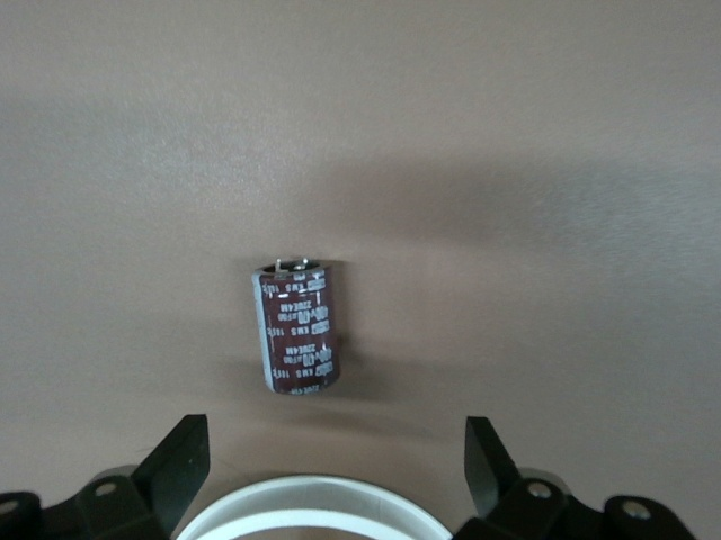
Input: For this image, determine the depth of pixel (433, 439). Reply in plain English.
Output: From the lens, pixel (433, 439) is about 8 inches away.
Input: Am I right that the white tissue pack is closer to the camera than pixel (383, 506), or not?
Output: I don't see a white tissue pack.
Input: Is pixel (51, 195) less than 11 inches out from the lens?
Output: yes
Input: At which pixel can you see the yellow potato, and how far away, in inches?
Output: There isn't a yellow potato in this view.
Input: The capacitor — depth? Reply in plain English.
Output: Looking through the camera, the capacitor is about 6 inches away.
